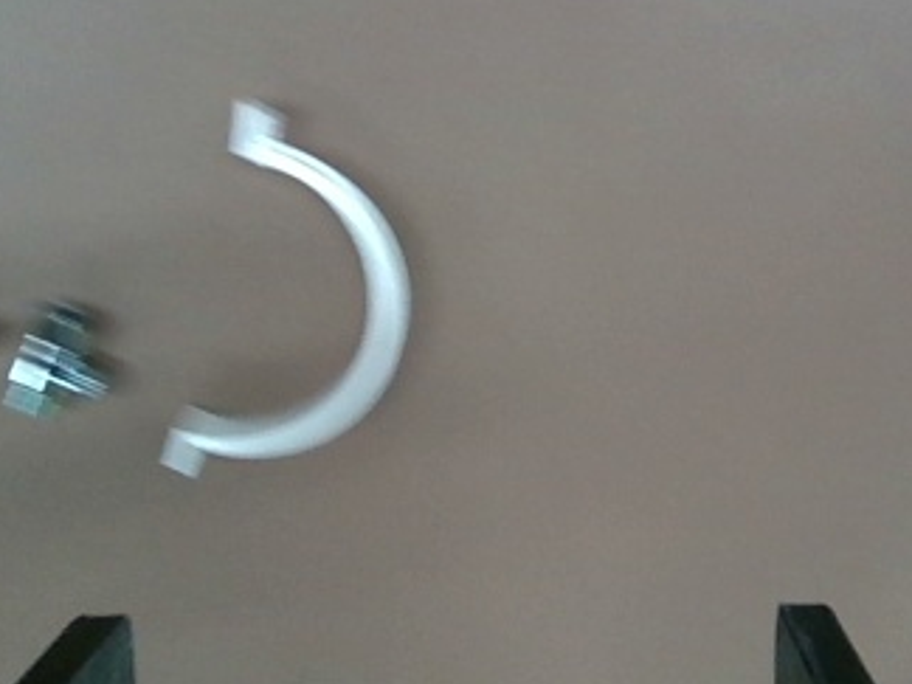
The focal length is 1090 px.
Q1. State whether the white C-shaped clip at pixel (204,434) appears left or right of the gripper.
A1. left

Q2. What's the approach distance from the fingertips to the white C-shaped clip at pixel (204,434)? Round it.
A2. 0.39 m

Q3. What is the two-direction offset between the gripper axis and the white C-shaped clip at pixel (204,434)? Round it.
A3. left 0.16 m and down 0.08 m

